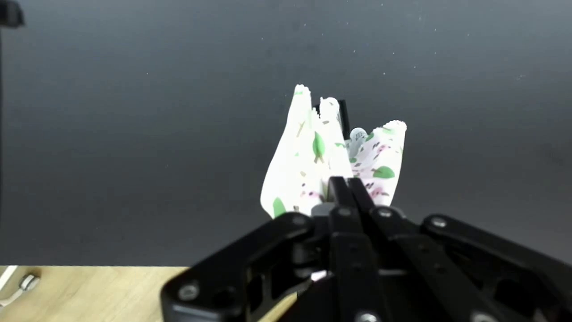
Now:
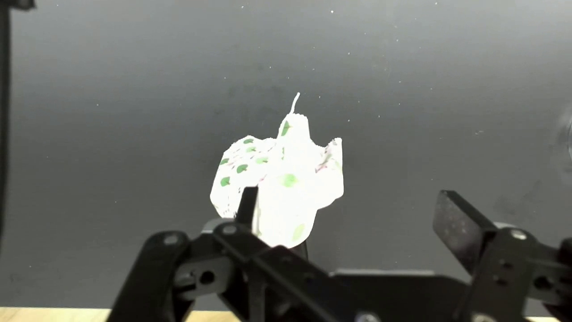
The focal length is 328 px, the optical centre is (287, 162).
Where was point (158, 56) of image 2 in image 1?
[199, 21]
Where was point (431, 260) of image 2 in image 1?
[473, 212]
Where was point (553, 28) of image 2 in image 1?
out of view
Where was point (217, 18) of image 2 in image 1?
out of view
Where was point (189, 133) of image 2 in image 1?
[230, 95]
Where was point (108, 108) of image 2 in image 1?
[156, 75]
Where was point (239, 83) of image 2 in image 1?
[276, 43]
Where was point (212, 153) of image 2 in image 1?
[252, 113]
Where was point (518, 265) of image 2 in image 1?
on the gripper
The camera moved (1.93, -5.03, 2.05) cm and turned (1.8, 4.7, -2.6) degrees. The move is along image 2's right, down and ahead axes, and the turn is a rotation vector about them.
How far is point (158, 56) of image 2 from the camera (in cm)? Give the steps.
Same point in image 1: (199, 21)
Lens distortion: small
Without the rotation = (199, 21) rotated by (-1.8, -4.7, 2.6) degrees = (177, 25)
Parallax in y = 25 − 56 = -31 px
Pixels from centre = 25 − 162 = -137 px
Depth = (focal length × move down − pixels from centre × move ahead) ÷ parallax = (328 × (-5.03) − (-137) × 2.05) ÷ (-31) = (-1649.84 − (-280.85)) ÷ (-31) = -1368.99 ÷ (-31) = 44.2 cm
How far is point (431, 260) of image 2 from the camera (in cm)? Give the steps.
Same point in image 1: (473, 212)
Lens distortion: small
Without the rotation = (473, 212) rotated by (-1.8, -4.7, 2.6) degrees = (437, 228)
Parallax in y = 228 − 260 = -32 px
Pixels from centre = 228 − 162 = 66 px
Depth = (focal length × move down − pixels from centre × move ahead) ÷ parallax = (328 × (-5.03) − 66 × 2.05) ÷ (-32) = (-1649.84 − 135.3) ÷ (-32) = -1785.14 ÷ (-32) = 55.8 cm
